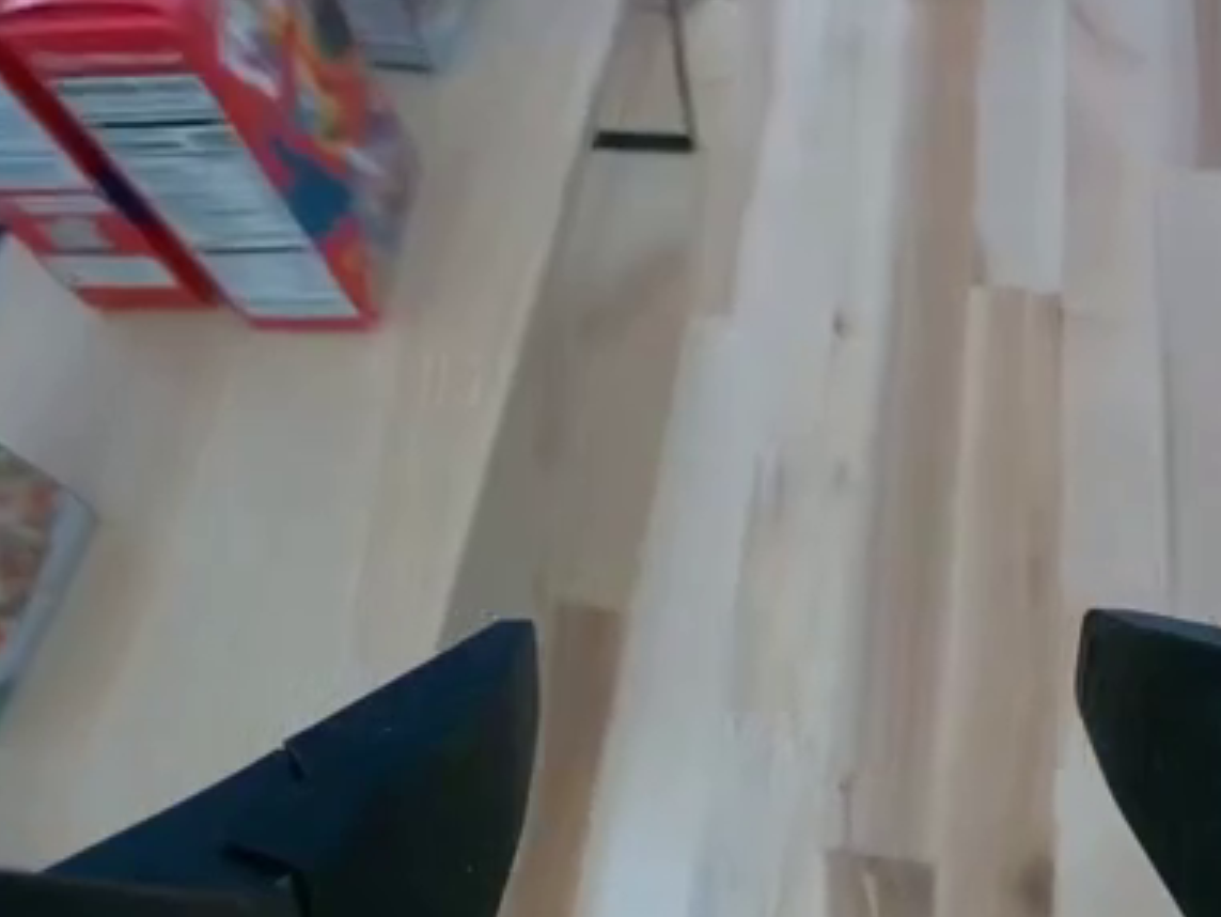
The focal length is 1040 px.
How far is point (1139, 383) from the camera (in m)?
0.462
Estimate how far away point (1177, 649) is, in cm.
9.0
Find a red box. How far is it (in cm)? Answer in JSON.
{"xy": [168, 14], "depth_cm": 22.4}
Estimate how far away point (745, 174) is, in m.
0.536
